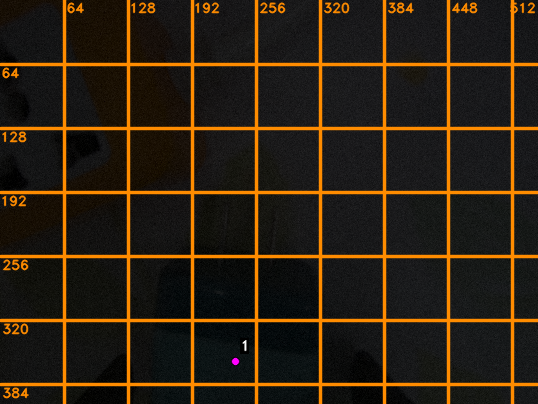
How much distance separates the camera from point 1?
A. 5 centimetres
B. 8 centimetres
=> B
